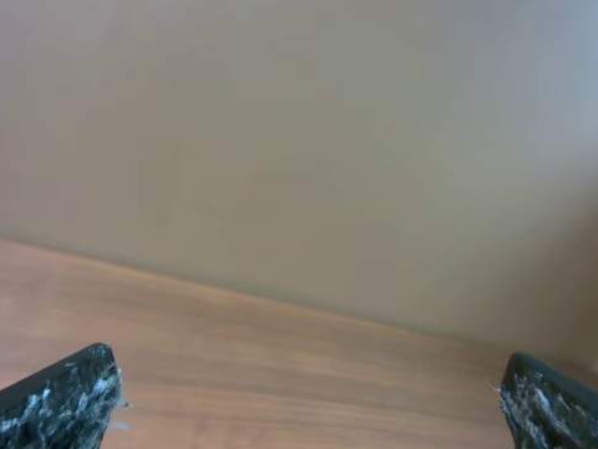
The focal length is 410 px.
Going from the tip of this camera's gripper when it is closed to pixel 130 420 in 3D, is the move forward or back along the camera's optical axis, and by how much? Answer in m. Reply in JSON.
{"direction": "forward", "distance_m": 0.270}

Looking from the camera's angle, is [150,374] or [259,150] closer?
[150,374]

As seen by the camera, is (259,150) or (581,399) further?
(259,150)

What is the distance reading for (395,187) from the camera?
672 mm

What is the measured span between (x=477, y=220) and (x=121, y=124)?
1.997ft

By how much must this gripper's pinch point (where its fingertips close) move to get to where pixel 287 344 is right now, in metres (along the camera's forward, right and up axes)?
(0.479, -0.020, -0.137)

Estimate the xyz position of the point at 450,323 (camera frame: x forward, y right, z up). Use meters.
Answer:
(0.796, 0.304, -0.199)

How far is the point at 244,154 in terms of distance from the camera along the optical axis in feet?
1.985

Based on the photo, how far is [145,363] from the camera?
441 mm

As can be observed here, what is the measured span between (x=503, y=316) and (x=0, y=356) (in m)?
0.830

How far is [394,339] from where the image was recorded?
709 mm

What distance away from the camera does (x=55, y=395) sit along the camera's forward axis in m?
0.075

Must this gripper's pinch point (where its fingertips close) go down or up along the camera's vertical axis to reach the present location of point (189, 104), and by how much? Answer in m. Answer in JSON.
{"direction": "up", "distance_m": 0.201}

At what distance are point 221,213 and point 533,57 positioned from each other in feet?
1.866

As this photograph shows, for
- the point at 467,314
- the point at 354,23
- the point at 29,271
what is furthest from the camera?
the point at 467,314

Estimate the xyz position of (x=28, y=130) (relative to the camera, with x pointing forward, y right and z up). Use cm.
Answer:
(53.8, -35.3, 12.3)

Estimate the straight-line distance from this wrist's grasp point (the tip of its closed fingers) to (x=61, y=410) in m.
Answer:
0.051

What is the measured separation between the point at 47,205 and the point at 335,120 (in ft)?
1.407

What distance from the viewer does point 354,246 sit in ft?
2.277

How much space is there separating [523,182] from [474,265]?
0.579ft

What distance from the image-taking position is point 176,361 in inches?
18.14

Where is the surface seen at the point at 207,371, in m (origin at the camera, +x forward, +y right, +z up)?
(0.466, -0.104, -0.167)

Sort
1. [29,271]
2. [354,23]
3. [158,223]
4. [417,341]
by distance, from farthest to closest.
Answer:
[417,341] → [158,223] → [354,23] → [29,271]

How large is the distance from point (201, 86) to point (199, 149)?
0.086 metres

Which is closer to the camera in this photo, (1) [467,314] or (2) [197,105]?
(2) [197,105]

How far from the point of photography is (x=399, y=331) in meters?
0.755

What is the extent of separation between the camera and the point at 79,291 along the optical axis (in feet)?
1.709
